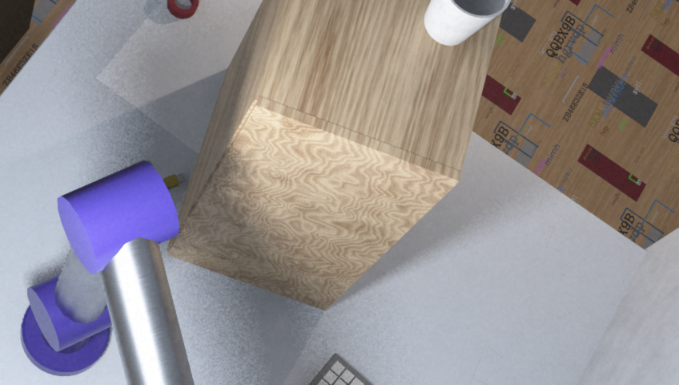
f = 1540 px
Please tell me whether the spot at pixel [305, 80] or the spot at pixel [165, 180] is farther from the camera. the spot at pixel [165, 180]
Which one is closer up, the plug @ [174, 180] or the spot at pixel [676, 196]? the plug @ [174, 180]
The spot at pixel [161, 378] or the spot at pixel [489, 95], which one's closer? the spot at pixel [161, 378]
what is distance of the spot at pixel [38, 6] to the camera approx. 3.19m
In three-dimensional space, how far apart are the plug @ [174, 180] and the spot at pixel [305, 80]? approx. 0.60m
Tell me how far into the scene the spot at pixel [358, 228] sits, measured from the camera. approx. 2.05m
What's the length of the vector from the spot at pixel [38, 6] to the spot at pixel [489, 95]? approx. 1.00m
